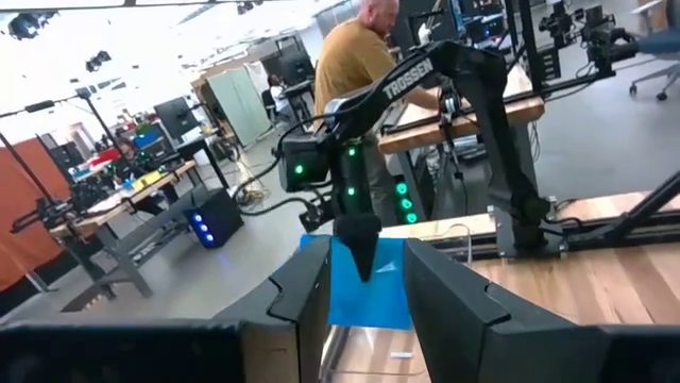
depth to the spot at pixel x=506, y=269 (meters): 0.715
more distant: the spot at pixel x=549, y=232 or the spot at pixel x=120, y=196: spot at pixel x=120, y=196
the spot at pixel x=120, y=196 / the spot at pixel x=506, y=269 distance (meters): 3.663
less depth (the spot at pixel x=576, y=299 vs the spot at pixel x=47, y=292): spot at pixel x=576, y=299
straight-line distance the spot at pixel x=549, y=232 to the spot at pixel x=599, y=310 (meters): 0.197
